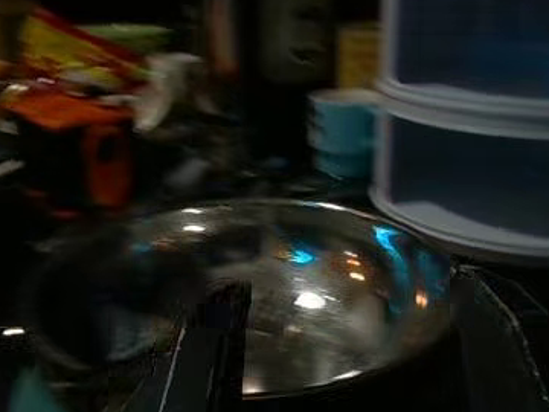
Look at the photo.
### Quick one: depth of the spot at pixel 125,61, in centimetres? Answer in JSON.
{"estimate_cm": 101.1}

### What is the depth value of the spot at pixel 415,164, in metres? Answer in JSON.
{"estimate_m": 0.512}

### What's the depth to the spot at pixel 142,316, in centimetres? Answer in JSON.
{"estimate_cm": 26.8}

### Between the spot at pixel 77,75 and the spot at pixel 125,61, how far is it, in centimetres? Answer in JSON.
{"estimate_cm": 8.2}

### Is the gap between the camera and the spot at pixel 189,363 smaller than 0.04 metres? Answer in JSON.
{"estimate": false}

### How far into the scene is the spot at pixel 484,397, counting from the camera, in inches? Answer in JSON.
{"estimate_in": 3.6}

